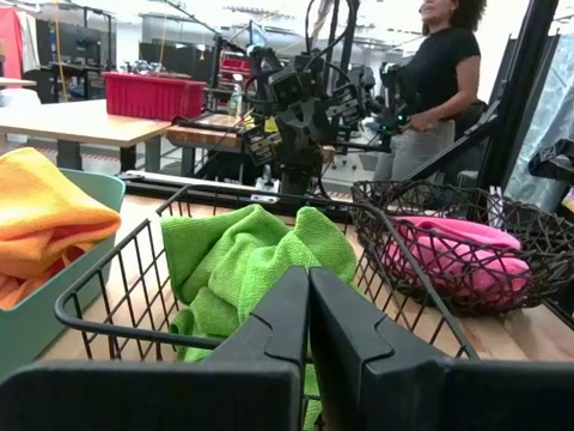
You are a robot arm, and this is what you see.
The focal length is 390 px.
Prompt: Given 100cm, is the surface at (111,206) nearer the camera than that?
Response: yes

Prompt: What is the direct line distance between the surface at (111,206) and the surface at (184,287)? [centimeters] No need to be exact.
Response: 15cm

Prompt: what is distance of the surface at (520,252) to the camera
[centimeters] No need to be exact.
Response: 43cm

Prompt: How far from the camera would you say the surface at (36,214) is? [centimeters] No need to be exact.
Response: 31cm

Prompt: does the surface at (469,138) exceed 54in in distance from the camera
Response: no

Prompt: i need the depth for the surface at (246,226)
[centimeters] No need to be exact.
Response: 32cm

